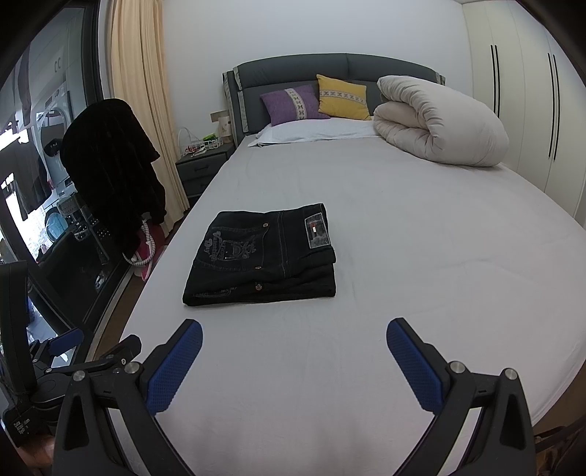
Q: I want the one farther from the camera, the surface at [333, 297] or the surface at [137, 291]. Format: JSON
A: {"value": "surface at [137, 291]"}
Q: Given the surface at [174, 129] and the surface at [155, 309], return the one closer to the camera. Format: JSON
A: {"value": "surface at [155, 309]"}
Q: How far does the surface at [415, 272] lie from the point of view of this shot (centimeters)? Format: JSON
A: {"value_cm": 39.2}
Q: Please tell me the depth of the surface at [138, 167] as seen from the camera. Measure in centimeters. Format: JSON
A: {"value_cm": 107.0}
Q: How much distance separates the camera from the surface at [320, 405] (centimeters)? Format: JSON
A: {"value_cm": 23.6}
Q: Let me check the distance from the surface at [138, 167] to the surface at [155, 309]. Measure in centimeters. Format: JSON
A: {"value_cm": 114.2}
